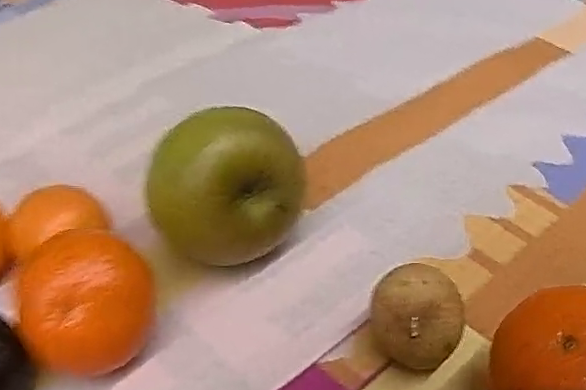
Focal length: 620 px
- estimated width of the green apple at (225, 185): 1.8 inches
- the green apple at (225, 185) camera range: 6.6 inches
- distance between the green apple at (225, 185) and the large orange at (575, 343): 3.9 inches
